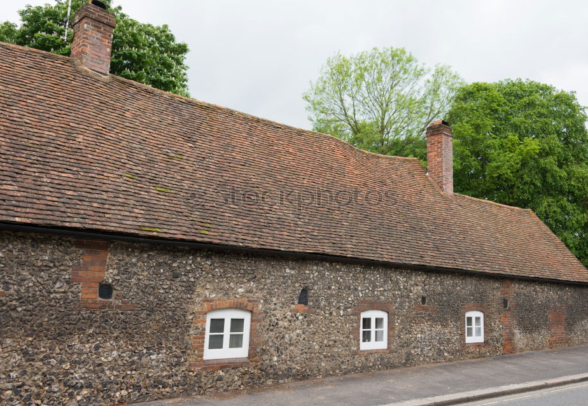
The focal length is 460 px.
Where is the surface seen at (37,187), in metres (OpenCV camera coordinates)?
(-4.27, -0.26, 7.65)

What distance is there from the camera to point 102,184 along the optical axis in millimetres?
8515

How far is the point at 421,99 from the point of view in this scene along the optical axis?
94.5ft

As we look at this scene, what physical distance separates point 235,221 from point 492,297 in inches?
371

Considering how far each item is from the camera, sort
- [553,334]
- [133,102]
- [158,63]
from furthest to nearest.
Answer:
[158,63] > [553,334] > [133,102]

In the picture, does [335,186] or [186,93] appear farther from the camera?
[186,93]

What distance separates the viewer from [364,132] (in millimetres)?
27580

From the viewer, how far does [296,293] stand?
398 inches

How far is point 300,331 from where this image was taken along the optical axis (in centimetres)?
1010

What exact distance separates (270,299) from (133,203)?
11.1 ft

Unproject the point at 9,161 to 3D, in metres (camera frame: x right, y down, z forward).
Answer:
(-4.82, -0.71, 7.77)

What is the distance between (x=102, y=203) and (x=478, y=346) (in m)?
11.7

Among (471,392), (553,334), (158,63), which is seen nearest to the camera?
(471,392)

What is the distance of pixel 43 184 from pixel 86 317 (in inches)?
92.4

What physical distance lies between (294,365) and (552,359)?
9.11m

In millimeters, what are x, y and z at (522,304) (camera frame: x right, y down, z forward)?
(7779, 3451, 15813)

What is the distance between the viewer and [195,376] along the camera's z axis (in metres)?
8.57

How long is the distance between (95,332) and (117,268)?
1.08 m

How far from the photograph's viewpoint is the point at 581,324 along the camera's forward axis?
718 inches

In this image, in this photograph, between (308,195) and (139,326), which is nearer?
(139,326)

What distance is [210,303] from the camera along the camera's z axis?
8.89 meters

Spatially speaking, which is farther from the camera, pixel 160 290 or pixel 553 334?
pixel 553 334

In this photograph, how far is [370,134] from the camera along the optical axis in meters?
27.1
